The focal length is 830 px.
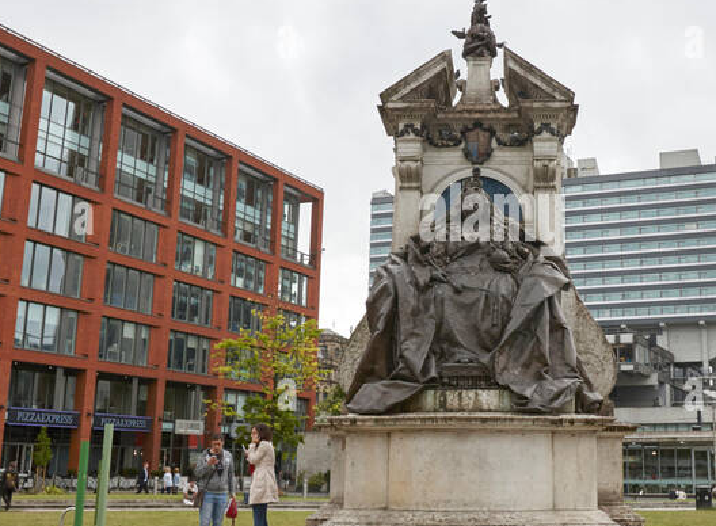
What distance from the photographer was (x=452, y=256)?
38.4 feet

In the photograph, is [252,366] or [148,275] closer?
[252,366]

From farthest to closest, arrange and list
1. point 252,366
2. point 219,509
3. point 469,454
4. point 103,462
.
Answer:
point 252,366, point 219,509, point 103,462, point 469,454

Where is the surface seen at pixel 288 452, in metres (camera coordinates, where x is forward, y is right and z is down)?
(53.85, -4.05, 12.02)

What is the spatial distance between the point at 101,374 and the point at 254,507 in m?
46.7

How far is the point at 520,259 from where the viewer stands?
37.9 feet

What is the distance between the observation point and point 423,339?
1096 centimetres

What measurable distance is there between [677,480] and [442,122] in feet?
197

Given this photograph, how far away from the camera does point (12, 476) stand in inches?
1919

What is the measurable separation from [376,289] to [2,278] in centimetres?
4429

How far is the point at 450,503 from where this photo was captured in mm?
9799

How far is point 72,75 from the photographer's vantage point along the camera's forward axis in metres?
56.0

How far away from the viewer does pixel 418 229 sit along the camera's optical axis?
12.3 meters

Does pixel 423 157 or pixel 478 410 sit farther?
pixel 423 157

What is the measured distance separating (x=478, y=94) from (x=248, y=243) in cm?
5723

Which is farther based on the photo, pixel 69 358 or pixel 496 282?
pixel 69 358

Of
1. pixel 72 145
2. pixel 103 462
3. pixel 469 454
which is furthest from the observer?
pixel 72 145

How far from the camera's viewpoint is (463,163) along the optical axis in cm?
1249

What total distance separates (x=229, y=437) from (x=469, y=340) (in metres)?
54.9

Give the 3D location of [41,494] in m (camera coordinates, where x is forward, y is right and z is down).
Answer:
(43.67, -15.09, 11.40)

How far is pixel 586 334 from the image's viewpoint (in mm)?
11527

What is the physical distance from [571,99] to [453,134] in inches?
73.0

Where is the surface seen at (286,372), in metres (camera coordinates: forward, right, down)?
(45.70, -3.49, 5.89)
